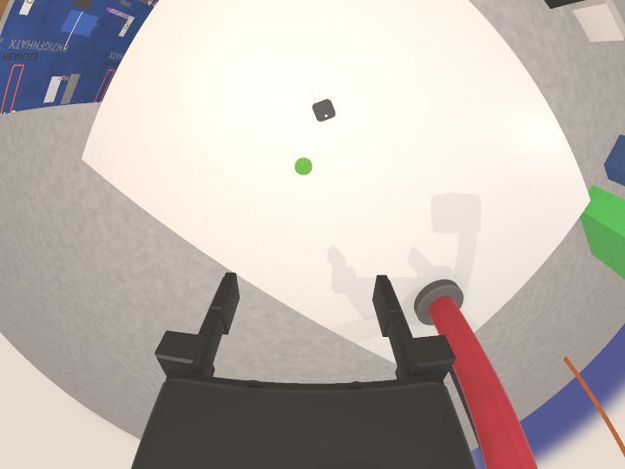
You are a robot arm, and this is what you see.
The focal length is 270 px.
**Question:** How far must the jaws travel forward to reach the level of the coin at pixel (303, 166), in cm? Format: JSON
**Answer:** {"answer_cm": 22.7}

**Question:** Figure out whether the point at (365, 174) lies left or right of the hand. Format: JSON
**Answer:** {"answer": "right"}

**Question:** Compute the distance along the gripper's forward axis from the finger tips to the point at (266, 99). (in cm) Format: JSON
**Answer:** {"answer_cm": 23.1}

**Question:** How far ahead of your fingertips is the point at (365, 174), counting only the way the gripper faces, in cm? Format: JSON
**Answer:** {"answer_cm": 22.8}

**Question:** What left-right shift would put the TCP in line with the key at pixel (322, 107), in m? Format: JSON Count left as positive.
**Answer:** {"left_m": -0.018}

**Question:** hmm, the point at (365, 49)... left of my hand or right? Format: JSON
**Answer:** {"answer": "right"}

